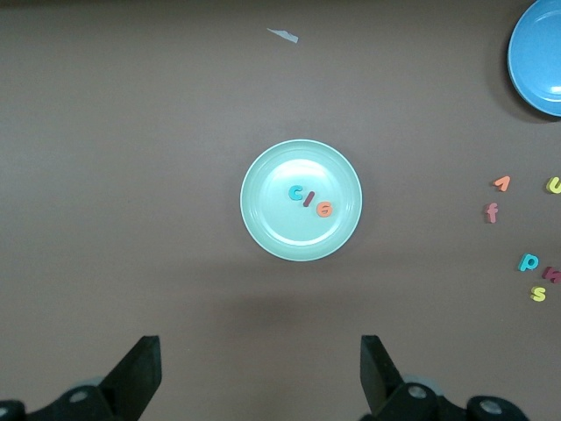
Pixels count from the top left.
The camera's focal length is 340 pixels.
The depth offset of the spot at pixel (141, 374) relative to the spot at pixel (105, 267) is -18.1 inches.
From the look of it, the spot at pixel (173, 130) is 22.3 inches from the camera.
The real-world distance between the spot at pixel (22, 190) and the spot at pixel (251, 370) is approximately 19.9 inches.
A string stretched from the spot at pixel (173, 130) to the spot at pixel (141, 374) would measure 19.7 inches.
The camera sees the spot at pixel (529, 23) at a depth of 21.0 inches.
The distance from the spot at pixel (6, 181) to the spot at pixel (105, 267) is 8.8 inches.
